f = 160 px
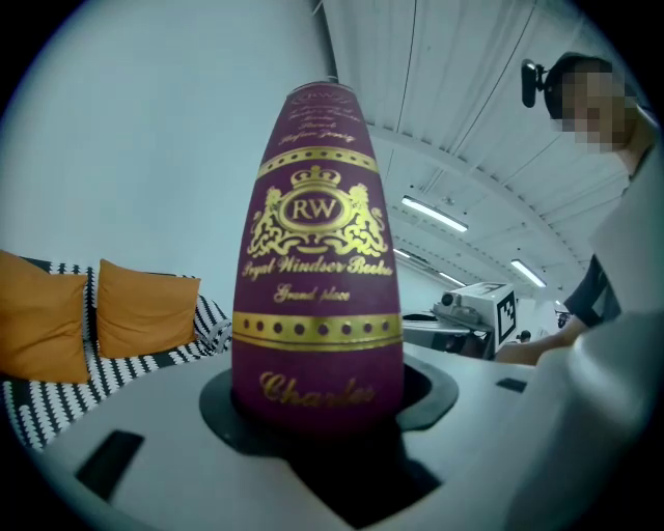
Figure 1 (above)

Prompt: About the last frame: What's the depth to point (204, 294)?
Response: 0.96 m.

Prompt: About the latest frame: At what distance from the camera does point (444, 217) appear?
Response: 2.03 m.

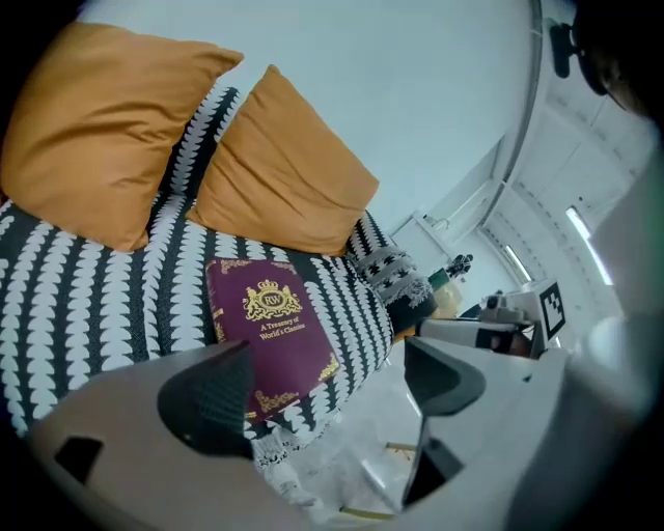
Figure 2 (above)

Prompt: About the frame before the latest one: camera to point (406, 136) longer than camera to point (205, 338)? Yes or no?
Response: Yes.

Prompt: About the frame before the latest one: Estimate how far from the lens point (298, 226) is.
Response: 0.06 m.

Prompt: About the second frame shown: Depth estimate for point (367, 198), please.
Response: 0.55 m.

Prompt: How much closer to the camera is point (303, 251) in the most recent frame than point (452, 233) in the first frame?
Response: 2.40 m.

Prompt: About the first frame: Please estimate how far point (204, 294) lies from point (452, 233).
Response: 4.16 m.

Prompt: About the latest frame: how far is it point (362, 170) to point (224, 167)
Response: 0.41 m.

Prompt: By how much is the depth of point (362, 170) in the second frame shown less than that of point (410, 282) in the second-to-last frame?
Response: 4.61 m.

